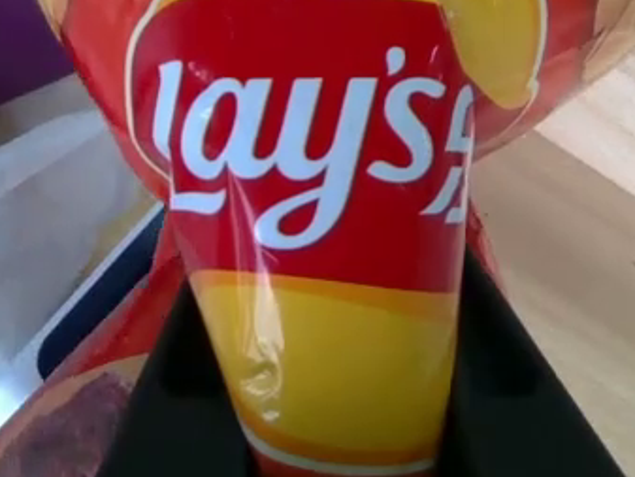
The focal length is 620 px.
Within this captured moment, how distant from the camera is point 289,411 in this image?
0.220 ft

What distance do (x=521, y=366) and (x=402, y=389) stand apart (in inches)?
0.83

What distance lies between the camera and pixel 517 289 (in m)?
0.37

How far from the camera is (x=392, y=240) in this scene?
65mm

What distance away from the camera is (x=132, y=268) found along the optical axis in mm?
202

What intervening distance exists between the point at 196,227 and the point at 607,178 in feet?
1.45

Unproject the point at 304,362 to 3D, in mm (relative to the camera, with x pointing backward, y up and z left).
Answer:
(-66, -13, 2)

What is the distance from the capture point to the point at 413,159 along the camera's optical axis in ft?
0.21

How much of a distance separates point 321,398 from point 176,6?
4.5 cm

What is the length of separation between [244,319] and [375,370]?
0.050 feet

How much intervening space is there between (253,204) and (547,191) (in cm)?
40.8

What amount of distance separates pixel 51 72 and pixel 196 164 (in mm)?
206

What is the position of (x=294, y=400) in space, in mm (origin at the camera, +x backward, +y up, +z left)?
(-67, -17, 3)

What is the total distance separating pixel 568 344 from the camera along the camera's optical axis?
366 mm

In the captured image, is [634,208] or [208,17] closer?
[208,17]

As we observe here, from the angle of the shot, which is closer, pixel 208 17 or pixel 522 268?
pixel 208 17

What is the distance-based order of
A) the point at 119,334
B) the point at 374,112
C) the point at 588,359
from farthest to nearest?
the point at 588,359 → the point at 119,334 → the point at 374,112

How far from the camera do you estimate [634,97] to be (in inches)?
16.15

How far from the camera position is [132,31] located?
71mm

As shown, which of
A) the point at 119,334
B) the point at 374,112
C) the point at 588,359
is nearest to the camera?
the point at 374,112

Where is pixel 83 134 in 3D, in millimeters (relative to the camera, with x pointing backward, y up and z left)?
(-196, 33, 76)

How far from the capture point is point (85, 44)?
0.259 feet

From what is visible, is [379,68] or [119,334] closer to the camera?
[379,68]
